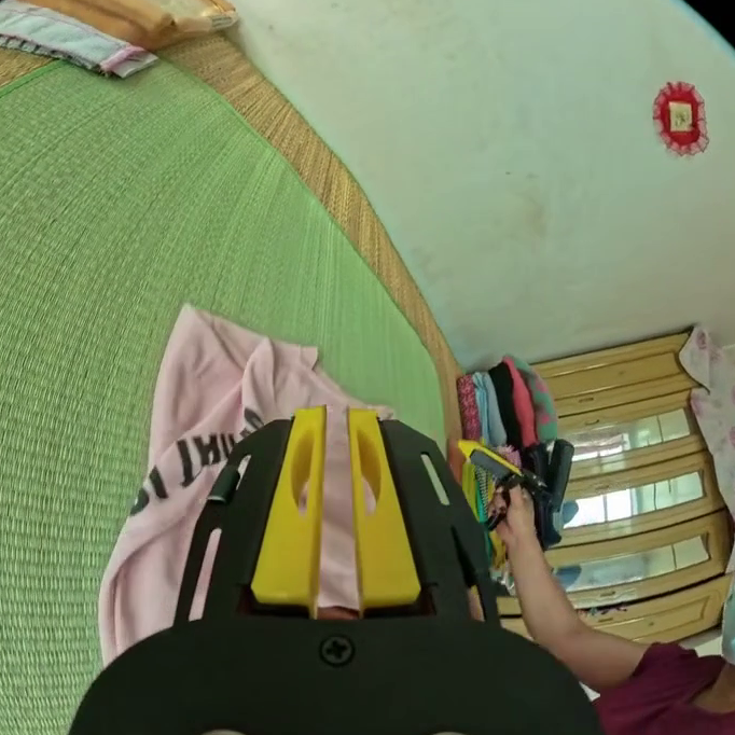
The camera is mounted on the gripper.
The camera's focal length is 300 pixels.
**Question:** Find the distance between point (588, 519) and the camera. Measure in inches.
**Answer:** 68.6 in.

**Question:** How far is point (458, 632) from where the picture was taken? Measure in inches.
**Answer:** 1.7 in.

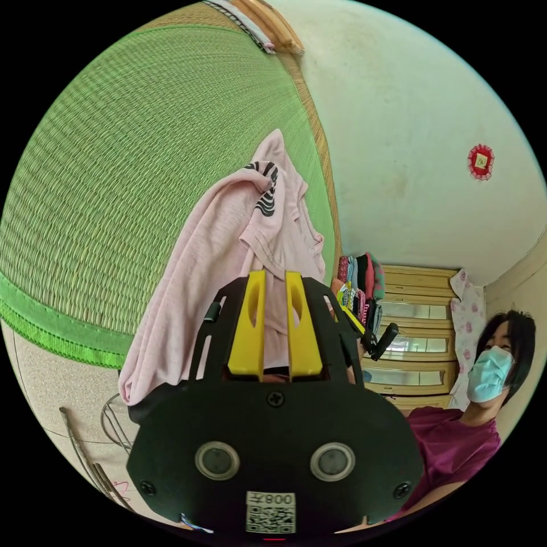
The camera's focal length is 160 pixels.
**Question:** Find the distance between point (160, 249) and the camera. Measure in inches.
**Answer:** 5.2 in.

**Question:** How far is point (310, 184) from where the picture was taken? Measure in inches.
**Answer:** 24.0 in.

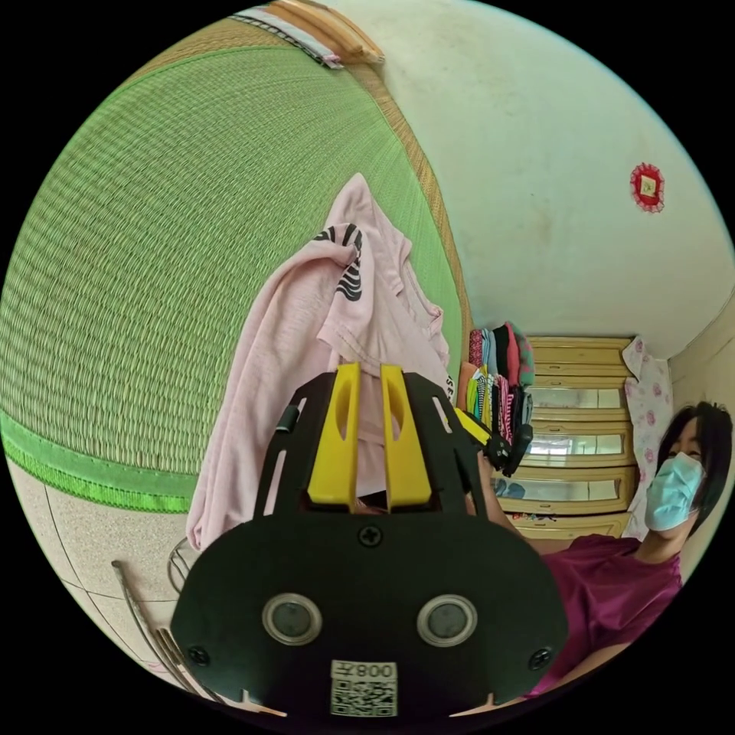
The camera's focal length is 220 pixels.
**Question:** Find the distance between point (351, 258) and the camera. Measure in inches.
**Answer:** 10.3 in.

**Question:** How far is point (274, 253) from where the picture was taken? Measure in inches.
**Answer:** 7.5 in.

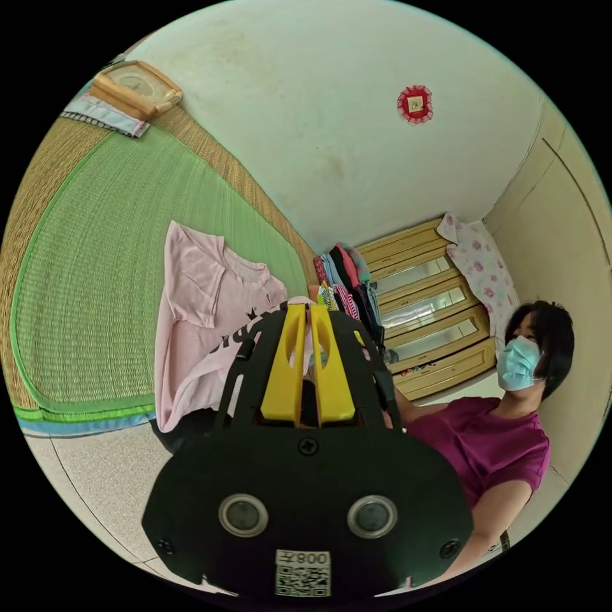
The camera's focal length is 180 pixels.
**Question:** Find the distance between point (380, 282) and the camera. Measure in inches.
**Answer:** 98.8 in.

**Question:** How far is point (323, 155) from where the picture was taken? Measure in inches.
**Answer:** 42.8 in.

